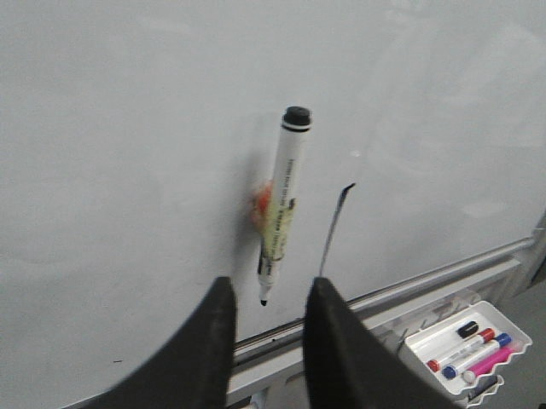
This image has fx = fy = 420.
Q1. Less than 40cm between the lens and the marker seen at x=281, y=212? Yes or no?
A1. Yes.

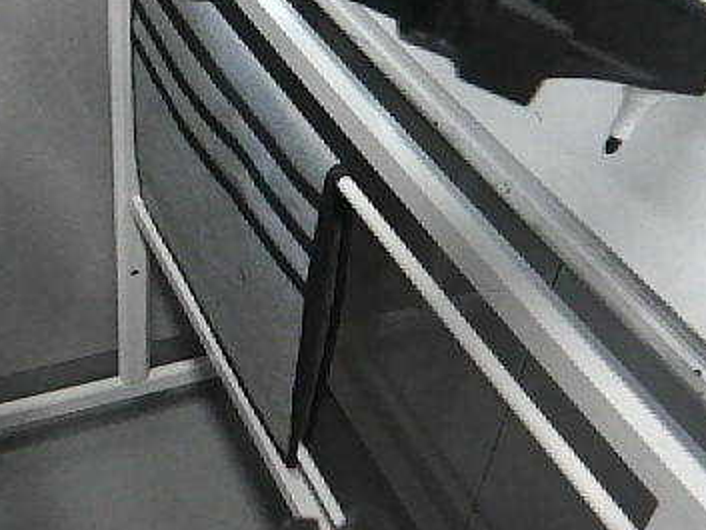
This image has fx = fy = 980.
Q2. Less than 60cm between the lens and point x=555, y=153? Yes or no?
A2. Yes.

